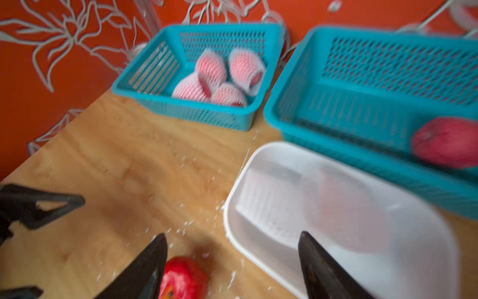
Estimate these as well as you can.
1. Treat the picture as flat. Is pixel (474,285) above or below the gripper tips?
Below
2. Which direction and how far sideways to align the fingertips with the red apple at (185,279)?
Left 6.3 cm
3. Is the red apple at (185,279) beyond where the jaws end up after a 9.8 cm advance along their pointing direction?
No
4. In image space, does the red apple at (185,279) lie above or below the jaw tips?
Below
